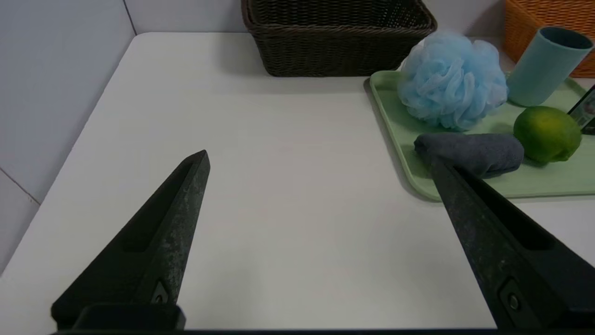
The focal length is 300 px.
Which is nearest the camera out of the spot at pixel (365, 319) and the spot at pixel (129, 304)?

Pretty sure it's the spot at pixel (129, 304).

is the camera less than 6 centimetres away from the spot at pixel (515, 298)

No.

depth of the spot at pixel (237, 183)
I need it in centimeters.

It's about 36 centimetres away.

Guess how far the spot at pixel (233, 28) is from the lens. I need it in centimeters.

That's 60 centimetres.

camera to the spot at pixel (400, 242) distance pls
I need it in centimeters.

I'd estimate 32 centimetres.

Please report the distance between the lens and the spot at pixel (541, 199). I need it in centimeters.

I'd estimate 36 centimetres.

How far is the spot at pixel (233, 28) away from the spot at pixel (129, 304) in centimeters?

Estimated: 63 centimetres.

